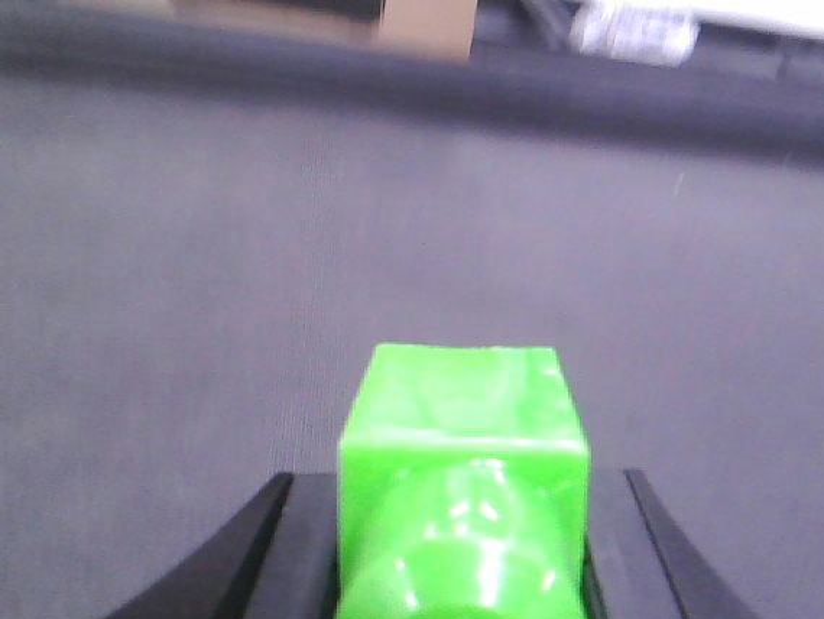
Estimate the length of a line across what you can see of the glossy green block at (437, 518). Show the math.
True span: about 3.3 cm
Endpoints: (339, 518), (584, 520)
Span in the image = sqrt((584 - 339)^2 + (520 - 518)^2) = 245 px
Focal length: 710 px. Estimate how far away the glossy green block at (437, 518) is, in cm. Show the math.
Depth = focal length * true span / span in the image = 710 * 3.3 / 245 = 9.6 cm
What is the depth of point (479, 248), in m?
0.69
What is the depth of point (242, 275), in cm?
58.3
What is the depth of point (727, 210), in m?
0.86
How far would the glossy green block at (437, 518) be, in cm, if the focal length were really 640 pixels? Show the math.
Depth = focal length * true span / span in the image = 640 * 3.3 / 245 = 8.6 cm
